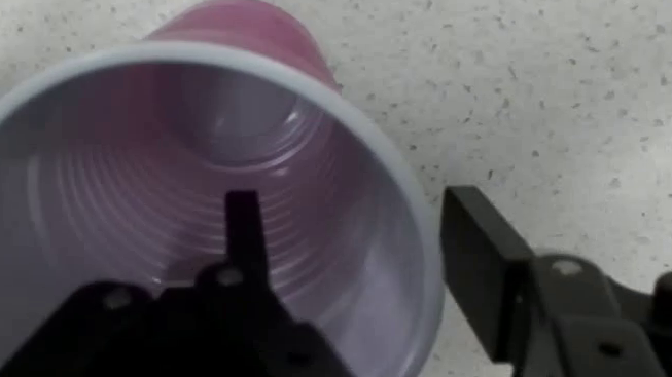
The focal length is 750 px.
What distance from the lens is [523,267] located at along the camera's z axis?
0.454 feet

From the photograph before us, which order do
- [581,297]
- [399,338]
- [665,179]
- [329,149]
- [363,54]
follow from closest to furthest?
[581,297] < [399,338] < [329,149] < [363,54] < [665,179]

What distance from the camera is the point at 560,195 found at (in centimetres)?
26.4

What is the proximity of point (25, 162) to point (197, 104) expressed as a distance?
0.083 m

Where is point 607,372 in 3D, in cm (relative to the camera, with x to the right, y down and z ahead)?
(3.3, 2.3, 10.1)

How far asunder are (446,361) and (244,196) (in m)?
0.157

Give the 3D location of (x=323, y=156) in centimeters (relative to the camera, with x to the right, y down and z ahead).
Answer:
(-0.4, -0.9, 21.8)

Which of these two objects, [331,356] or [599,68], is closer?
[331,356]

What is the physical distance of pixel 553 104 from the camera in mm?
250

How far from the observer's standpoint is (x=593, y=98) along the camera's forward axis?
0.821 feet

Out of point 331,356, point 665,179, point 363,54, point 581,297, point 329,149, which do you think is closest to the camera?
point 331,356

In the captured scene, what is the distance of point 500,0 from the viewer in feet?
0.773

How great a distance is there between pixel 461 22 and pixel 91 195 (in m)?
0.126

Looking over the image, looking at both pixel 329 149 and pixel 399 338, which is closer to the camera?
pixel 399 338

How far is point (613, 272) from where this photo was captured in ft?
0.910

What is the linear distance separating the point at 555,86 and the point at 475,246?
0.110 m

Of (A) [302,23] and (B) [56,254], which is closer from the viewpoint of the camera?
(B) [56,254]

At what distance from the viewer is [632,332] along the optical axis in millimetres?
111

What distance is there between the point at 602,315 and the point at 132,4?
16.9 centimetres

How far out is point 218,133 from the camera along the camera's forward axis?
229mm

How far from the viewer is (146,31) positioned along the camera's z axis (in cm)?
23.4

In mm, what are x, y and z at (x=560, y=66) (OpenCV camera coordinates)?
(68, -38, 245)

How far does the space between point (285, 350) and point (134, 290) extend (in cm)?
3.2
